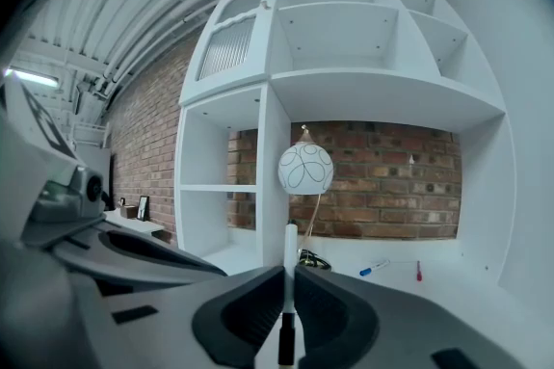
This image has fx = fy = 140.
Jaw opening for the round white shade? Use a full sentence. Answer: The width across the round white shade works out to 11.8 centimeters.
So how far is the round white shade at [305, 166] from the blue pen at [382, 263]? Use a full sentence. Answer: The vector from the round white shade at [305, 166] to the blue pen at [382, 263] has a length of 42.9 centimeters.
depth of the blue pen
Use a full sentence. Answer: Relative to the camera, the blue pen sits at a depth of 42.6 centimeters.
